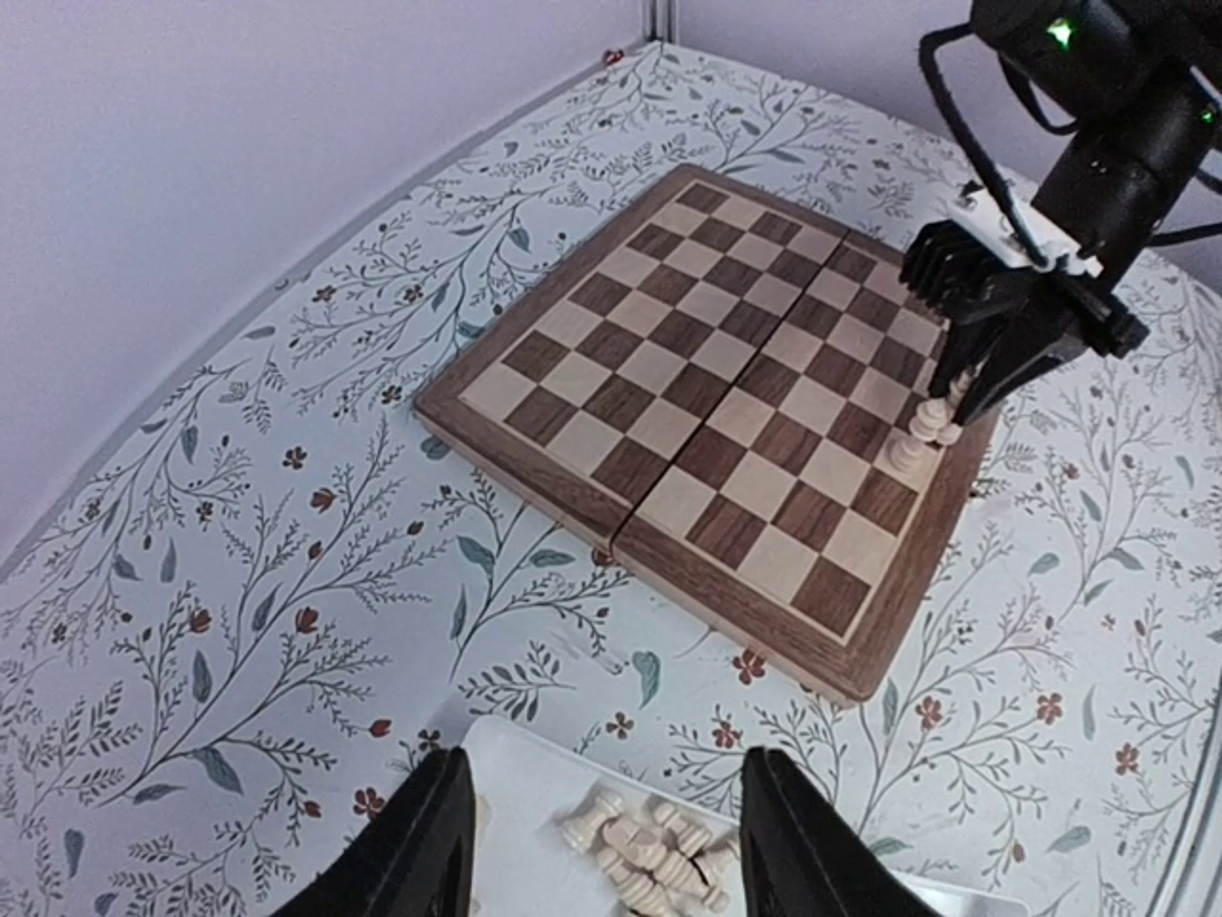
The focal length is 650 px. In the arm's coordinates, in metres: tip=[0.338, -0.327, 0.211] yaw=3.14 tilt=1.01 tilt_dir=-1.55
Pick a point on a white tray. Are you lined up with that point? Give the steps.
White tray: pixel (531, 784)
Where the gripper would land if it went straight down: (627, 806)
Error right in the picture ≈ -0.044 m
Error up in the picture ≈ 0.011 m
Picture right, in the arm's axes = (cos(yaw), sin(yaw)) = (cos(3.14), sin(3.14)) = (-1.000, 0.002)
Picture up, in the arm's axes = (-sin(yaw), cos(yaw)) = (-0.002, -1.000)
Move = error right × picture right + error up × picture up = -0.044 × (-1.000, 0.002) + 0.011 × (-0.002, -1.000) = (0.044, -0.011) m
Target = tip + move = (0.338, -0.327) + (0.044, -0.011) = (0.382, -0.338) m
Distance to move = √(0.044² + (-0.011)²) = 0.045 m
Lined up (within 0.02 m)? 0.045 ≥ 0.02, so no
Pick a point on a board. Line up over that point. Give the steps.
Board: pixel (697, 396)
Where the gripper would land if it went straight down: (627, 806)
Error right in the picture ≈ 0.042 m
Error up in the picture ≈ 0.207 m
Picture right, in the arm's axes = (cos(yaw), sin(yaw)) = (cos(3.14), sin(3.14)) = (-1.000, 0.002)
Picture up, in the arm's axes = (-sin(yaw), cos(yaw)) = (-0.002, -1.000)
Move = error right × picture right + error up × picture up = 0.042 × (-1.000, 0.002) + 0.207 × (-0.002, -1.000) = (-0.042, -0.207) m
Target = tip + move = (0.338, -0.327) + (-0.042, -0.207) = (0.296, -0.534) m
Distance to move = √((-0.042)² + (-0.207)²) = 0.211 m
Lined up before the move (within 0.02 m)? 0.211 ≥ 0.02, so no
